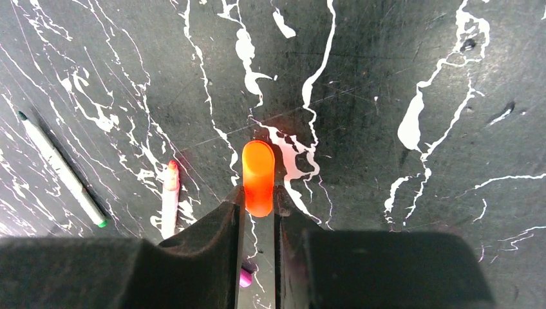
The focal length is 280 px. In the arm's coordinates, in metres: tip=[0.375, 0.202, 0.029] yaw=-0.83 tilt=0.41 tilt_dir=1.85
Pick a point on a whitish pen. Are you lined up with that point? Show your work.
Whitish pen: pixel (50, 154)
Spot straight below the gripper: (268, 173)
Error right in the picture ≈ -0.187 m
Error up in the picture ≈ -0.032 m (measured in the arm's xy plane; from this camera angle, the point appears above the landing spot)
Picture right, in the arm's axes = (cos(yaw), sin(yaw)) = (cos(-0.83), sin(-0.83)) = (0.675, -0.738)
Picture up, in the arm's axes = (-sin(yaw), cos(yaw)) = (0.738, 0.675)
Move = error right × picture right + error up × picture up = -0.187 × (0.675, -0.738) + (-0.032) × (0.738, 0.675) = (-0.150, 0.116) m
Target = tip + move = (0.375, 0.202) + (-0.150, 0.116) = (0.225, 0.318) m
Length of the move = √((-0.150)² + 0.116²) = 0.190 m
Lined up (within 0.02 m)? 0.190 ≥ 0.02, so no
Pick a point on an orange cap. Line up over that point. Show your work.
Orange cap: pixel (258, 158)
Spot straight below the gripper: (268, 173)
Error right in the picture ≈ 0.000 m
Error up in the picture ≈ 0.022 m
Picture right, in the arm's axes = (cos(yaw), sin(yaw)) = (cos(-0.83), sin(-0.83)) = (0.675, -0.738)
Picture up, in the arm's axes = (-sin(yaw), cos(yaw)) = (0.738, 0.675)
Move = error right × picture right + error up × picture up = 0.000 × (0.675, -0.738) + 0.022 × (0.738, 0.675) = (0.016, 0.015) m
Target = tip + move = (0.375, 0.202) + (0.016, 0.015) = (0.391, 0.217) m
Length of the move = √(0.016² + 0.015²) = 0.022 m
Lined up to begin with (within 0.02 m)? 0.022 ≥ 0.02, so no
